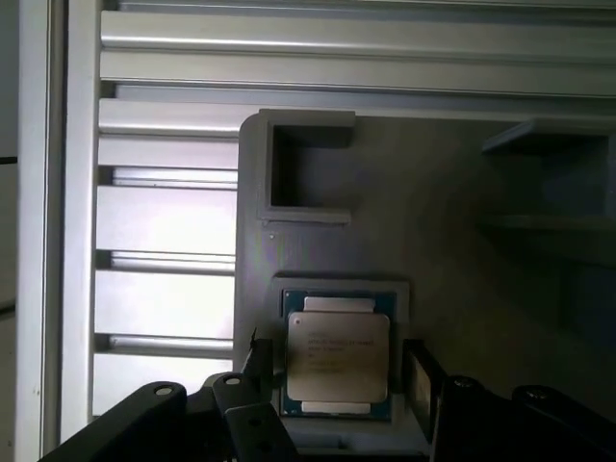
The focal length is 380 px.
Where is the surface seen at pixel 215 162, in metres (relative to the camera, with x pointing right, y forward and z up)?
(-0.043, 0.175, 0.034)

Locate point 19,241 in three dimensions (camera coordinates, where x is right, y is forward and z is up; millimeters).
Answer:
(-135, 175, -3)

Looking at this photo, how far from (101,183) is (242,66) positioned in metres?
0.085

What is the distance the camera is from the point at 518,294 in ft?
0.552

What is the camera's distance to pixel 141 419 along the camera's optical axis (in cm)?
8.6

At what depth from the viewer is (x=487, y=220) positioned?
162 mm

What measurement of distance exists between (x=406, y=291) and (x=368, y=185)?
0.048m

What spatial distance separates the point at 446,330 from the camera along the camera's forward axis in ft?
0.556

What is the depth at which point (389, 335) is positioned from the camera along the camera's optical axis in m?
0.160

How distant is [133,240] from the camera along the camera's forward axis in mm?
177

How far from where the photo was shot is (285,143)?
15.8 centimetres

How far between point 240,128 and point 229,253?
5.7 cm

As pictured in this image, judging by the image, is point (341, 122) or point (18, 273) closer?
point (341, 122)

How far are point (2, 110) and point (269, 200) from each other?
0.492 feet

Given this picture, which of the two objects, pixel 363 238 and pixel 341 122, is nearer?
pixel 341 122

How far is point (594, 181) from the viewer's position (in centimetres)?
13.5

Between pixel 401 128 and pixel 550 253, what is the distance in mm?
86

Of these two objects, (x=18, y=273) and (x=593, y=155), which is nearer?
(x=593, y=155)

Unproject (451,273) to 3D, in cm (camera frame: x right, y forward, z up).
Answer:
(6.3, 16.8, -1.7)

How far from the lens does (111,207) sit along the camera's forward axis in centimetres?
17.6

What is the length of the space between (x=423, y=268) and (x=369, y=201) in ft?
0.124
